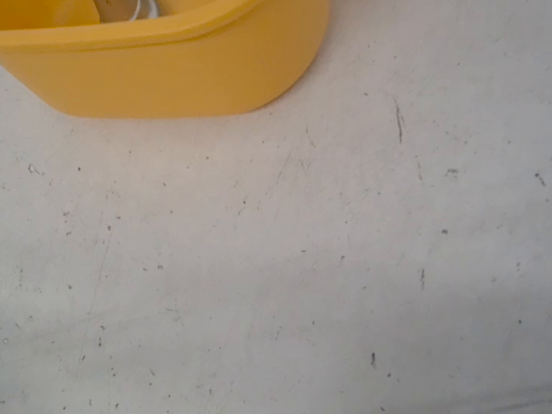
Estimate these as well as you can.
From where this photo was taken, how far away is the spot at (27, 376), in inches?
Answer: 7.9 in
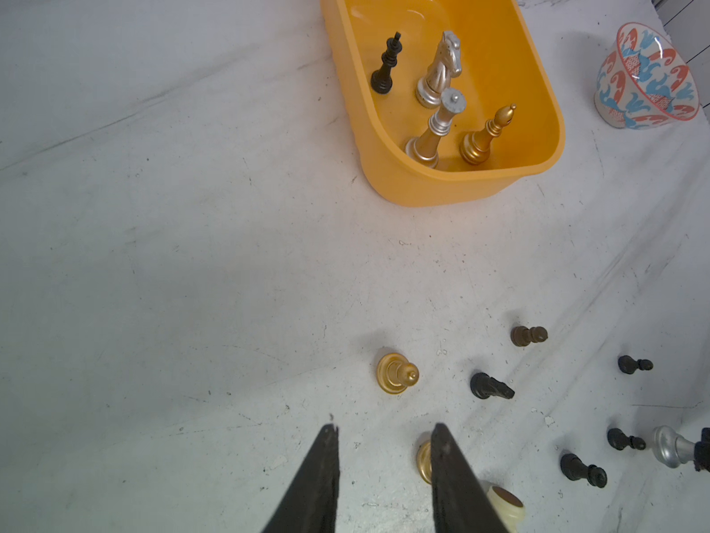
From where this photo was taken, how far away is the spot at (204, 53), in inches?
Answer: 9.3 in
